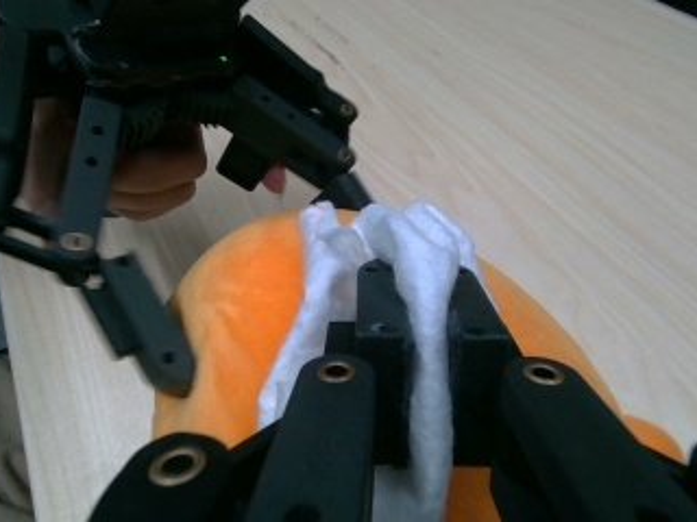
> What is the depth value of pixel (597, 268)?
About 9.9 inches.
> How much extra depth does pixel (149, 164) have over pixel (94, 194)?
Just about 1.7 inches.
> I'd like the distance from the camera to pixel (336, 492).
Roughly 1.9 inches.
